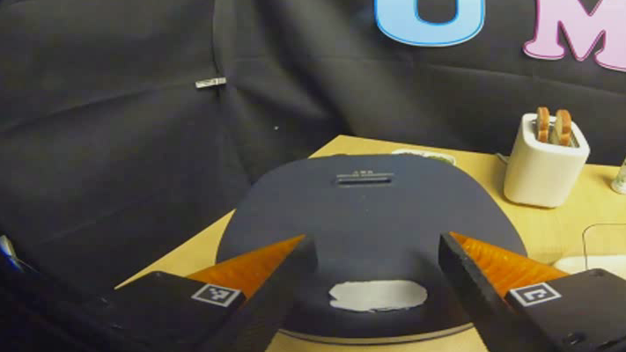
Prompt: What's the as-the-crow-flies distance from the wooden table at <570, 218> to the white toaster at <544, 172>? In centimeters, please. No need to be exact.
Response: 12

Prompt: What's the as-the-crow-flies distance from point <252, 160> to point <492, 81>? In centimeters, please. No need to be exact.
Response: 94

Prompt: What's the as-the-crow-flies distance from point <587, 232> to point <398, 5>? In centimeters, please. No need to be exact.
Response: 73

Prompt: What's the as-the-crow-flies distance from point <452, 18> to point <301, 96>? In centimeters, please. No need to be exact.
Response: 53

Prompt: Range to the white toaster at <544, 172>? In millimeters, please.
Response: 359

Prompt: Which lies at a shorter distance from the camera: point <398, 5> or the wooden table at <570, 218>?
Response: wooden table at <570, 218>

